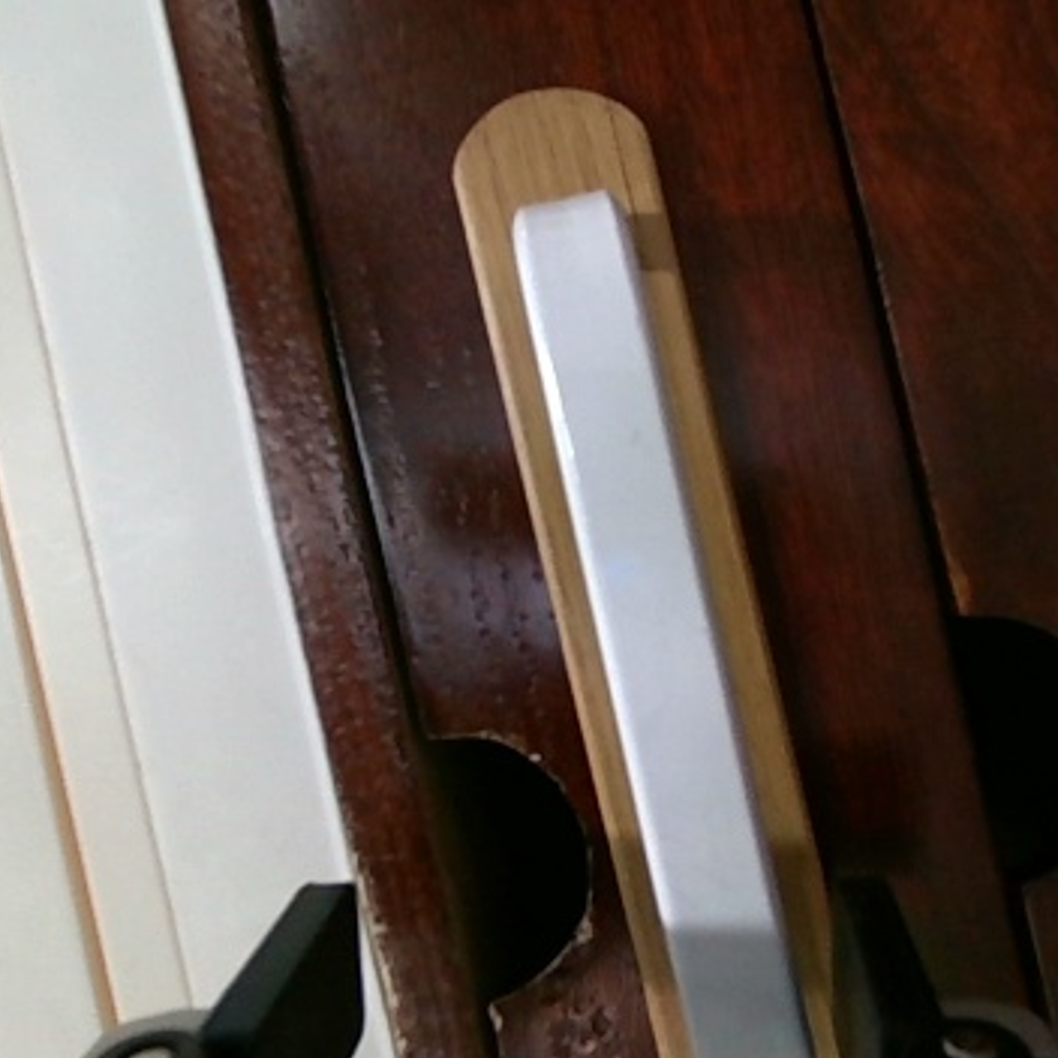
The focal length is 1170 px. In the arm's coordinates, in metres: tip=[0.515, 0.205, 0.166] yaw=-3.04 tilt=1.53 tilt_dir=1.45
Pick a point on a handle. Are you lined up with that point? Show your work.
Handle: at (659, 719)
Spot straight below the gripper: (779, 824)
Gap right in the image ~ -0.022 m
Gap up in the image ~ 0.024 m
Image right, in the arm's axes = (cos(yaw), sin(yaw)) = (cos(-3.04), sin(-3.04)) = (-0.995, -0.101)
Image up, in the arm's axes = (-sin(yaw), cos(yaw)) = (0.101, -0.995)
Move = gap right * image right + gap up * image up = -0.022 * (-0.995, -0.101) + 0.024 * (0.101, -0.995) = (0.024, -0.022) m
Target = tip + move = (0.515, 0.205) + (0.024, -0.022) = (0.539, 0.183) m
Length of the move = sqrt(0.024**2 + (-0.022)**2) = 0.033 m
Lined up (within 0.02 m)? 0.033 >= 0.02, so no
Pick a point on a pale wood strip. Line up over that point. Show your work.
Pale wood strip: at (572, 163)
Spot straight below the gripper: (779, 824)
Gap right in the image ~ -0.100 m
Gap up in the image ~ 0.000 m
Image right, in the arm's axes = (cos(yaw), sin(yaw)) = (cos(-3.04), sin(-3.04)) = (-0.995, -0.101)
Image up, in the arm's axes = (-sin(yaw), cos(yaw)) = (0.101, -0.995)
Move = gap right * image right + gap up * image up = -0.100 * (-0.995, -0.101) + 0.000 * (0.101, -0.995) = (0.100, 0.010) m
Target = tip + move = (0.515, 0.205) + (0.100, 0.010) = (0.615, 0.215) m
Length of the move = sqrt(0.100**2 + 0.010**2) = 0.100 m
Lined up before moving (within 0.02 m)? 0.100 >= 0.02, so no
